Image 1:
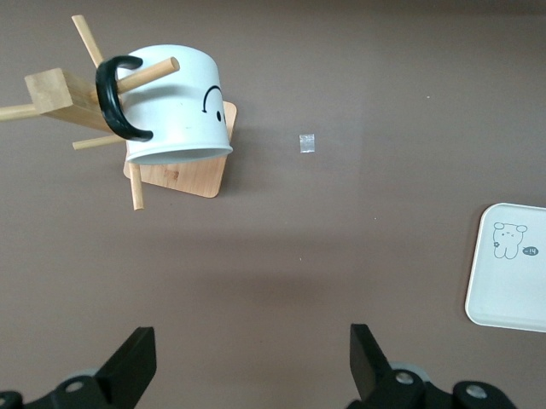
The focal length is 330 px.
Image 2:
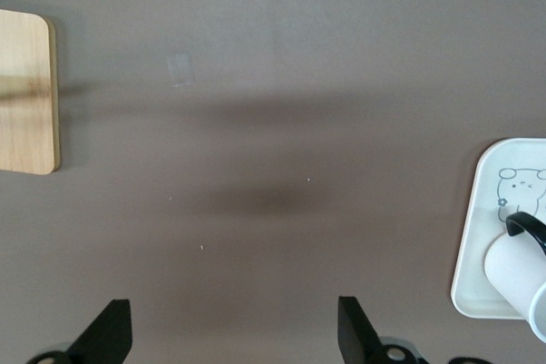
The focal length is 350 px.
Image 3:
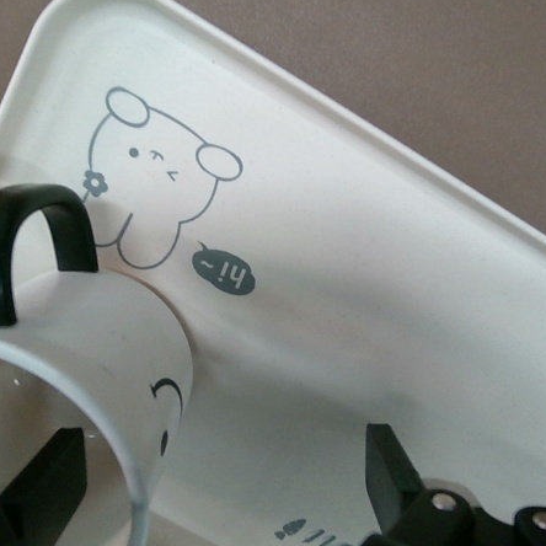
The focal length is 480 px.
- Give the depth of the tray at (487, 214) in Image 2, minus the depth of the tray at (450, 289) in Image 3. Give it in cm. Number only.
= 19.3
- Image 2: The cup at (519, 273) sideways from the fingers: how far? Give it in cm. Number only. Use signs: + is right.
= 27.1
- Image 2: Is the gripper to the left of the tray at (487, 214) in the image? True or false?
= true
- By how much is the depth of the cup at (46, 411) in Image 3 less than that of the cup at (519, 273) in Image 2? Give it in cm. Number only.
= 13.7
